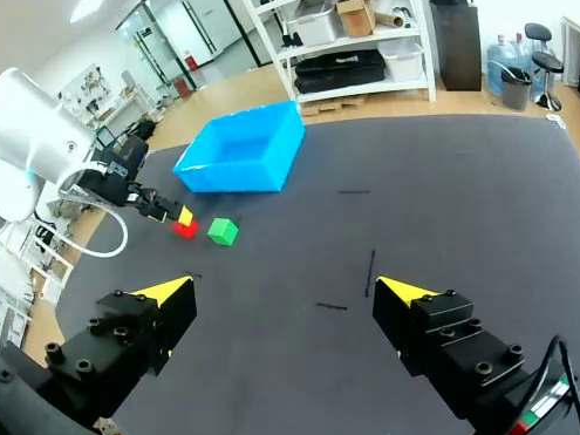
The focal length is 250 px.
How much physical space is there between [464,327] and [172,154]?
31.01 inches

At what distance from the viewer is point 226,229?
0.361 metres

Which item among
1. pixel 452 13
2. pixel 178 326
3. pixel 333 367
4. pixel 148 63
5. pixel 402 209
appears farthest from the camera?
pixel 148 63

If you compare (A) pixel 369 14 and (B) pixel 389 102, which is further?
(B) pixel 389 102

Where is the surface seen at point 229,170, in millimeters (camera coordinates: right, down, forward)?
(-99, -75, 388)

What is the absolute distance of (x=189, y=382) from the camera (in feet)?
0.834

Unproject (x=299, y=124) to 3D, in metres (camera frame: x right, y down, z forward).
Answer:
(0.017, -0.172, 0.439)

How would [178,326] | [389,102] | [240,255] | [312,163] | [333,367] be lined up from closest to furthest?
[178,326]
[333,367]
[240,255]
[312,163]
[389,102]

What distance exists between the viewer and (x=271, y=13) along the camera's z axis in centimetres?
256.9

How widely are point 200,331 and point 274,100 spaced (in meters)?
2.347

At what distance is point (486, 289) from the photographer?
0.194m

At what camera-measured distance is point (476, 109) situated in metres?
1.226

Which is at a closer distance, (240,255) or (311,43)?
(240,255)

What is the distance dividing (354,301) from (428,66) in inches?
68.96

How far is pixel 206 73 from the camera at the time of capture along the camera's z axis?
3566 mm

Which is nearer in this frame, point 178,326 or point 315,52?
point 178,326

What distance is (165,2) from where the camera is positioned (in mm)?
2561

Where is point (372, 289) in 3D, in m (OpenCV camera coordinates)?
(0.090, 0.080, 0.256)

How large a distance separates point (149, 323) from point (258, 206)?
0.336 m

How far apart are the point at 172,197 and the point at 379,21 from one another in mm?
1718

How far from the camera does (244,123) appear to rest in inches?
19.47

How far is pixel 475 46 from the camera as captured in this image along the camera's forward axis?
1.039 m

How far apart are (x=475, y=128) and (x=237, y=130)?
47.8cm
